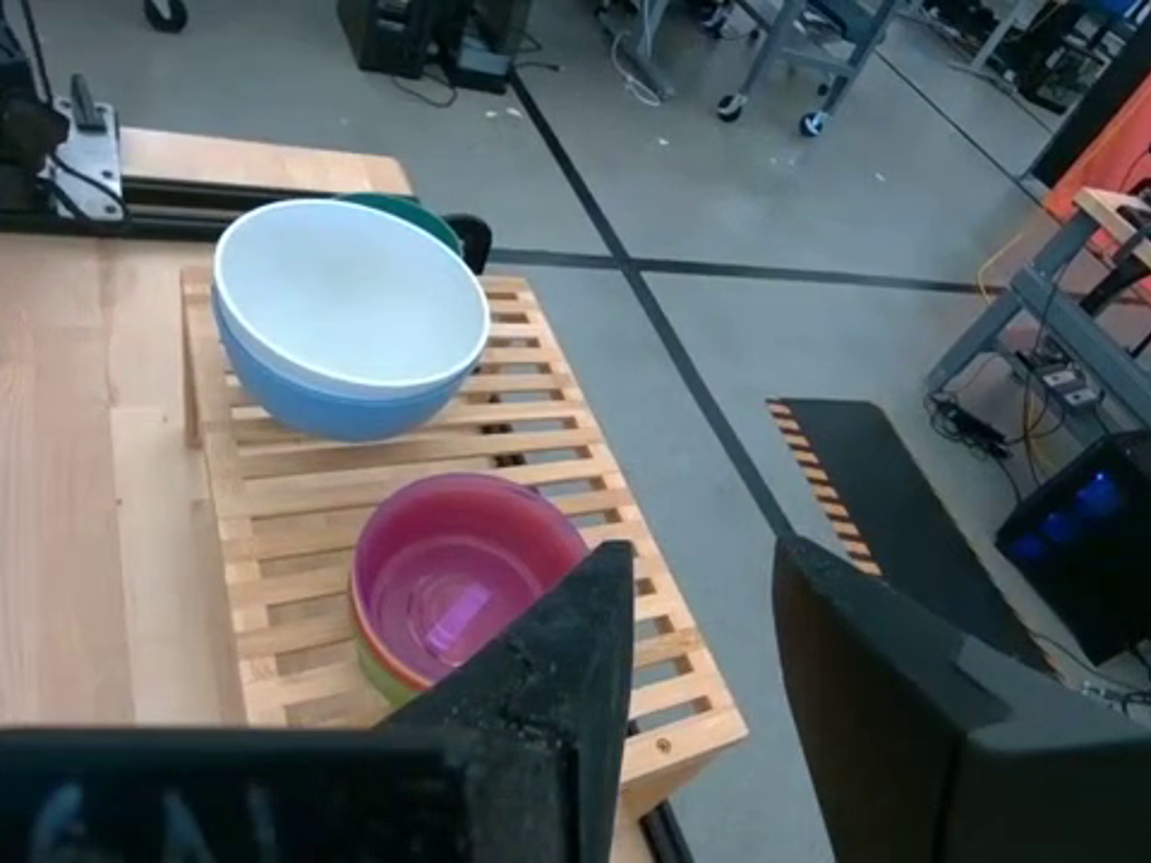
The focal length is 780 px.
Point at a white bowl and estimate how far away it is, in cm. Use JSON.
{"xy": [351, 300], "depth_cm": 48.9}
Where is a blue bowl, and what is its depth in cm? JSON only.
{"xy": [341, 418], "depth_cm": 42.0}
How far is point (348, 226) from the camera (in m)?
0.47
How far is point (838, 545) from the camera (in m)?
2.07
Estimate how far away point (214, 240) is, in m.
0.76
